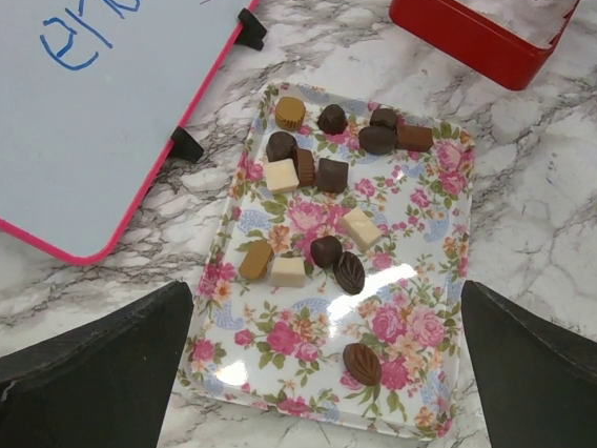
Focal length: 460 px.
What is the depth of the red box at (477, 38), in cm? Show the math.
Real span ≈ 17.7 cm
Endpoints: (390, 6), (543, 63)
Span in pixels = √((543 − 390)² + (63 − 6)²) = 163 px
Distance = focal length × real span ÷ span in pixels = 460 × 17.7 ÷ 163 = 50.0 cm
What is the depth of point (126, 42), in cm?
35.2
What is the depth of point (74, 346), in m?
0.090
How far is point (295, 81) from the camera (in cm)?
46.5
